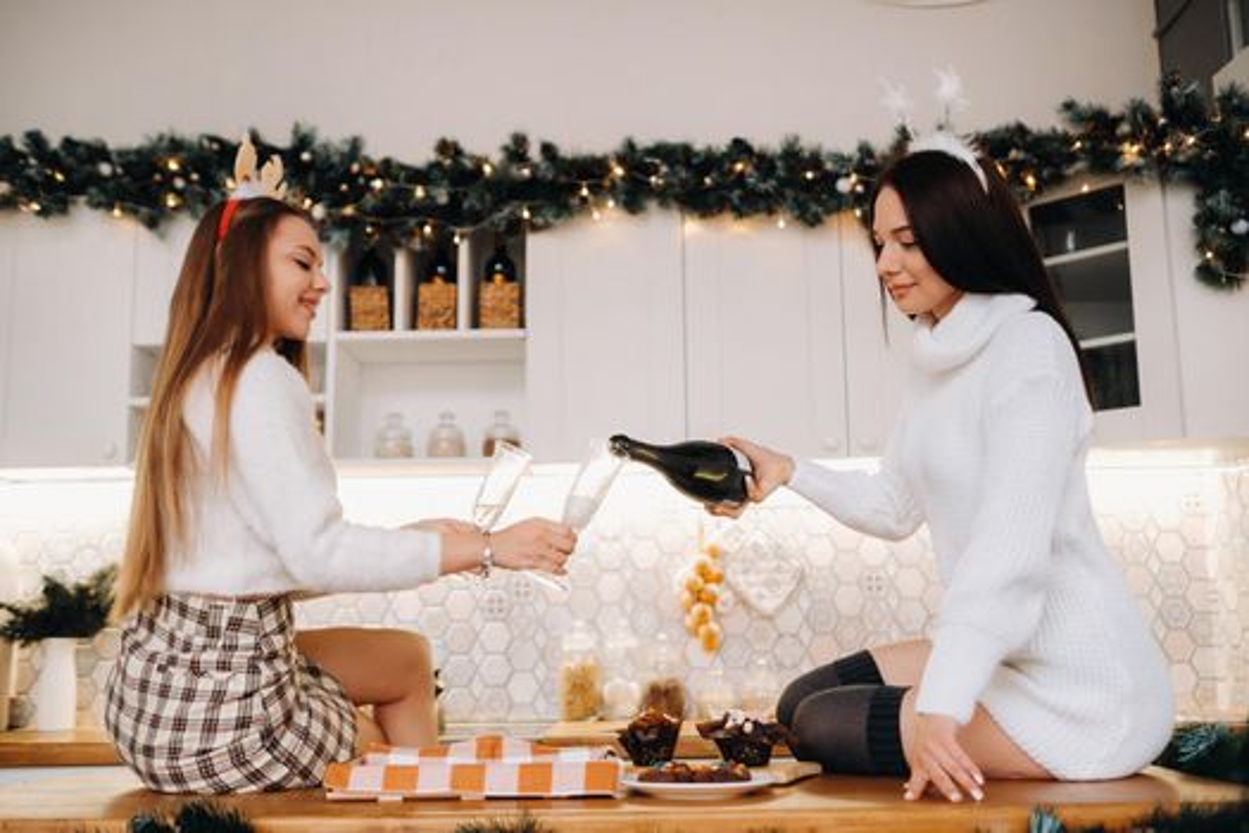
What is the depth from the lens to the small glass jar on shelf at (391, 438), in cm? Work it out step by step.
Edge pixels: (393, 411), (393, 459)
Physical span across the line of sight ≈ 12.6 cm
Span in the image = 459 − 411 = 48 px
Focal length ≈ 1220 px
Depth = focal length × physical span / span in the image = 1220 × 12.6 / 48 = 320.2 cm
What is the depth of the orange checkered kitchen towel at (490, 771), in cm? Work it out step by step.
Edge pixels: (328, 771), (622, 765)
Physical span across the line of sight ≈ 35.4 cm
Span in the image = √((622 − 328)² + (771 − 765)²) = 294 px
Depth = focal length × physical span / span in the image = 1220 × 35.4 / 294 = 146.9 cm
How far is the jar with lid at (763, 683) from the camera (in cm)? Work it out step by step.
Edge pixels: (765, 656), (755, 716)
Physical span across the line of sight ≈ 15.5 cm
Span in the image = √((765 − 755)² + (716 − 656)²) = 61 px
Depth = focal length × physical span / span in the image = 1220 × 15.5 / 61 = 310.0 cm
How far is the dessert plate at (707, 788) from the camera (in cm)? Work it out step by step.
Edge pixels: (623, 786), (773, 785)
Physical span across the line of sight ≈ 17.7 cm
Span in the image = √((773 − 623)² + (786 − 785)²) = 150 px
Depth = focal length × physical span / span in the image = 1220 × 17.7 / 150 = 144.0 cm
